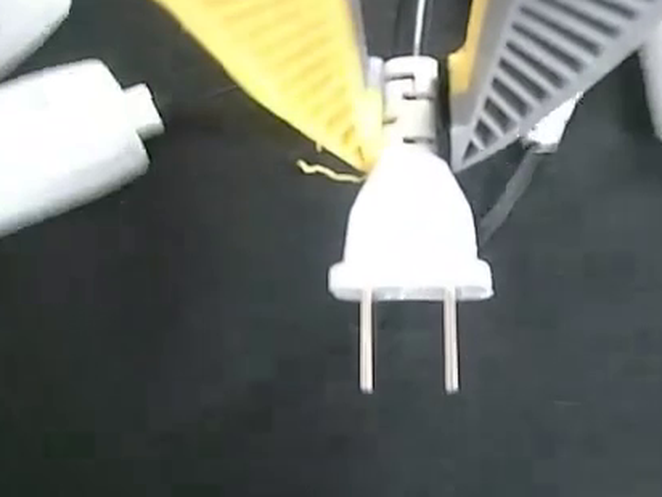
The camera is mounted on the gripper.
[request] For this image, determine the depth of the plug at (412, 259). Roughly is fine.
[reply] 12 centimeters.
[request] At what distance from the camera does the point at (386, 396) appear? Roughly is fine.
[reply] 19 centimeters.
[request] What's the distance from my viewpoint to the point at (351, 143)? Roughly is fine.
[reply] 13 centimeters.
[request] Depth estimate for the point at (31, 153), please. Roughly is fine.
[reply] 19 centimeters.
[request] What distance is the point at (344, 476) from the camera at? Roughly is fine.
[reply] 19 centimeters.
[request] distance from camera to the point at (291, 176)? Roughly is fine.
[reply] 21 centimeters.
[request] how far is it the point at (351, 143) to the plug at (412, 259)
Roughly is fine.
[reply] 2 centimeters.
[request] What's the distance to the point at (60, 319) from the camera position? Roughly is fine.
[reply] 20 centimeters.
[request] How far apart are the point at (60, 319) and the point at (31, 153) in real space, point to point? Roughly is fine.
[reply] 4 centimeters.
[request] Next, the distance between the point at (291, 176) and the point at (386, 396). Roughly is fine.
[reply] 7 centimeters.
